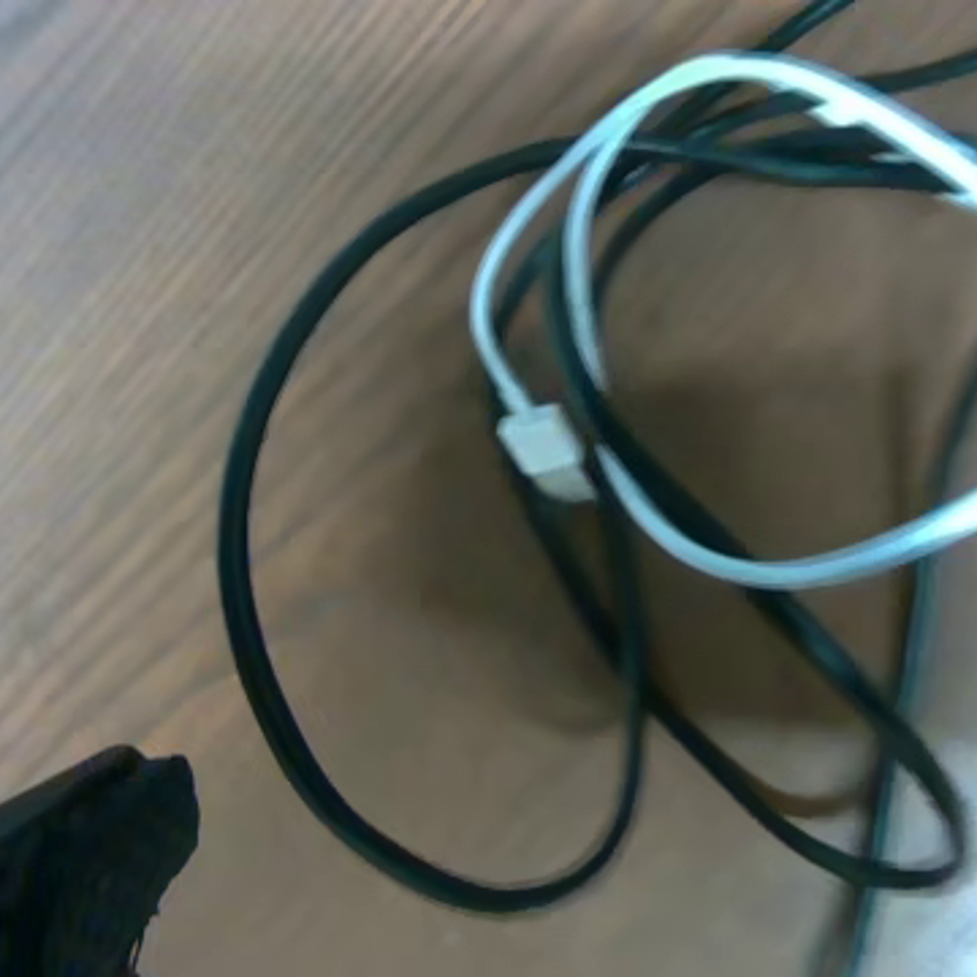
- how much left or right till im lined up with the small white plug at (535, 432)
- 13 millimeters left
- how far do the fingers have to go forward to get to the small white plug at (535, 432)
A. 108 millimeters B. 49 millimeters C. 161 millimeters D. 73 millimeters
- A. 108 millimeters
